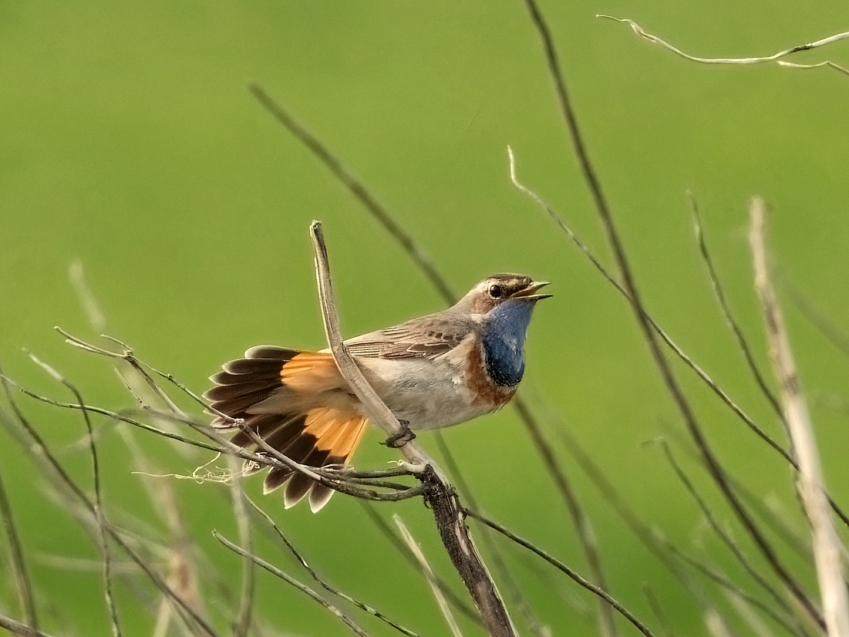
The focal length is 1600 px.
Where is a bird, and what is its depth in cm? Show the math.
Location: (395, 368)
Endpoints: (232, 439), (547, 296)
Size in the image = sqrt((547 - 232)^2 + (439 - 296)^2) = 346 px
Actual size ≈ 14.9 cm
Distance from the camera = focal length * actual size / size in the image = 1600 * 14.9 / 346 = 68.9 cm
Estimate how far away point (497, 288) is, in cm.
74.2
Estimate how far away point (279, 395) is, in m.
0.659
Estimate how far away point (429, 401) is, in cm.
68.4
